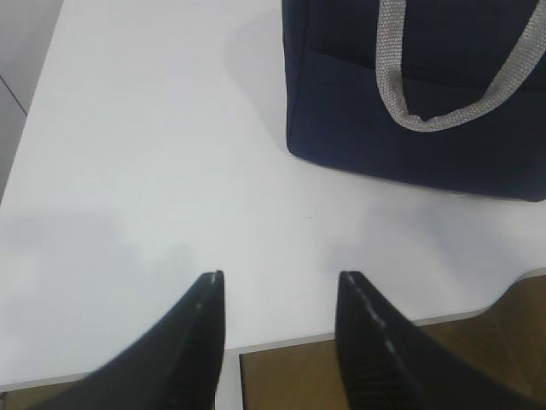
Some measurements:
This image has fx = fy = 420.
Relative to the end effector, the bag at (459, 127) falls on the right.
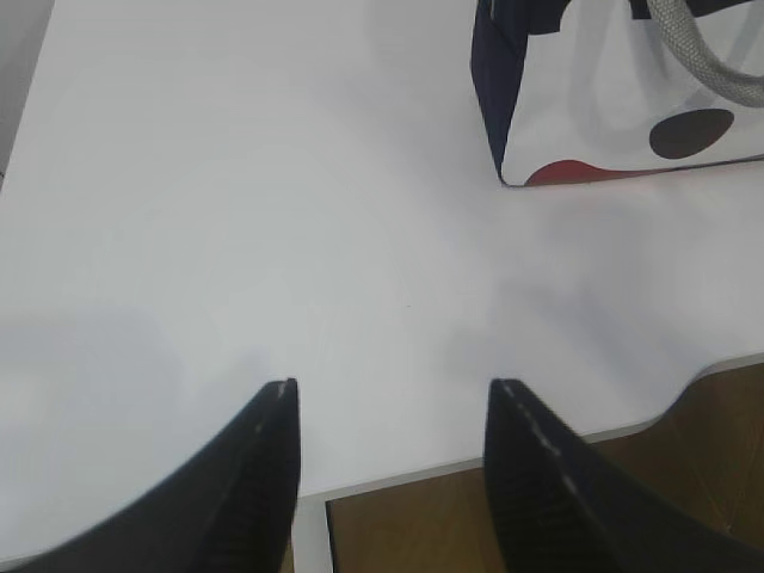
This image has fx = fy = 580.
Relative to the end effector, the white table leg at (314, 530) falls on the left.
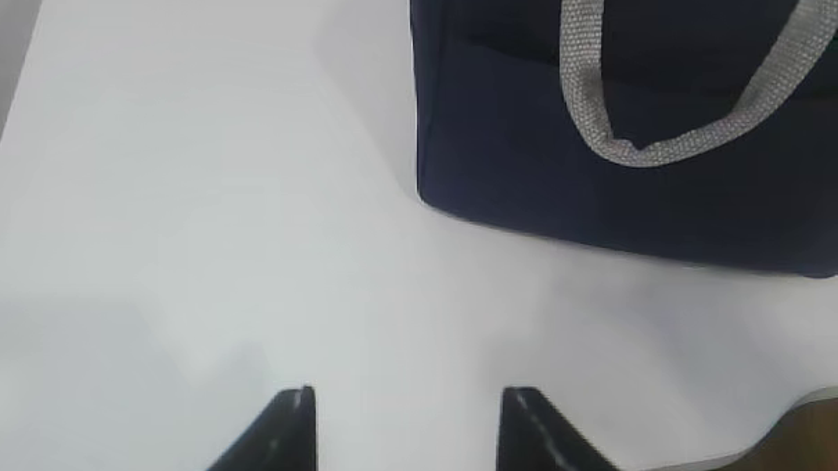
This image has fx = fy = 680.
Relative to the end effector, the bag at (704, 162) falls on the right.
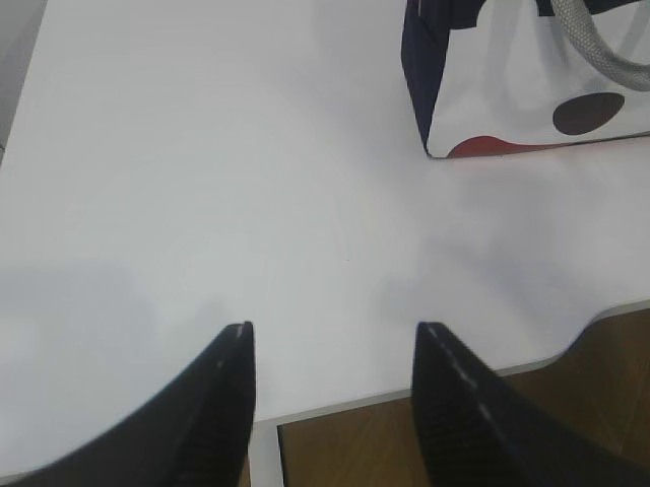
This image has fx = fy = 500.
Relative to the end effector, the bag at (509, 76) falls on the right.
